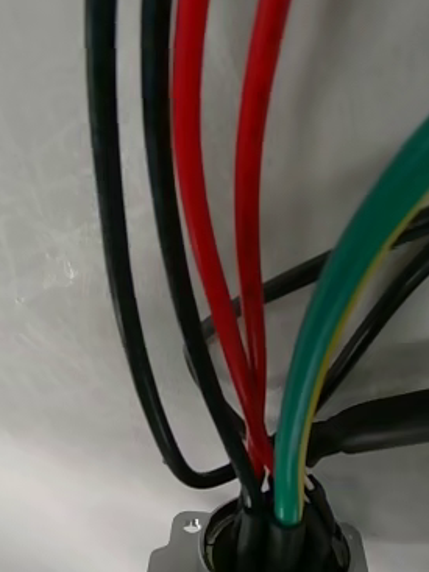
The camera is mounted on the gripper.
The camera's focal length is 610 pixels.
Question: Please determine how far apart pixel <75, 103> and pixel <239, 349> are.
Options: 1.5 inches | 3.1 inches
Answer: 1.5 inches

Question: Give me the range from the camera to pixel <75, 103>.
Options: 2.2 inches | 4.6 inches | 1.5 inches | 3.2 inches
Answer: 3.2 inches

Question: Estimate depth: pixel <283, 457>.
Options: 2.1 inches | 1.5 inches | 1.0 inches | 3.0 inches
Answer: 3.0 inches

